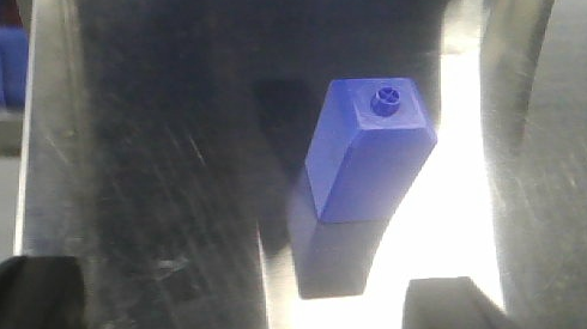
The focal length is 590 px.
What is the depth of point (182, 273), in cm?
29.8
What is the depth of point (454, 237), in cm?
32.7
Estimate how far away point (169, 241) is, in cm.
30.9
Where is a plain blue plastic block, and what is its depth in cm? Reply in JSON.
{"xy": [373, 142], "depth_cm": 27.7}
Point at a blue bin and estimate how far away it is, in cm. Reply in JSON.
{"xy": [2, 87], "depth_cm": 104.8}
